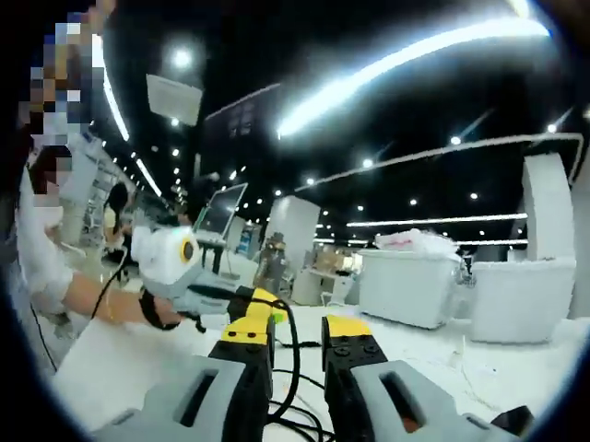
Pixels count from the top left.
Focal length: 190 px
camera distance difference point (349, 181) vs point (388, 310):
12.0 feet
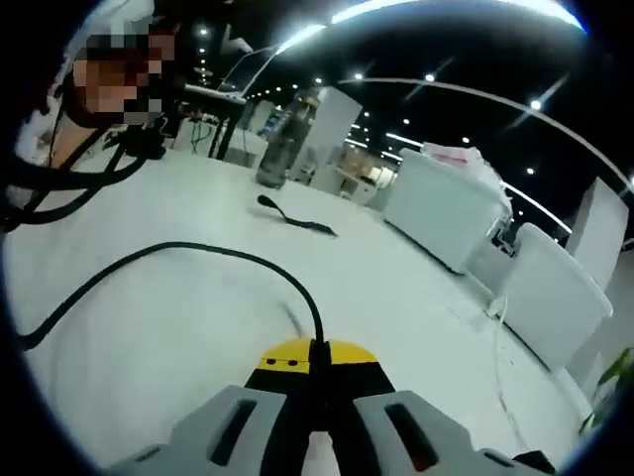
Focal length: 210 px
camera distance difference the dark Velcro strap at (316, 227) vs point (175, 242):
0.7 feet
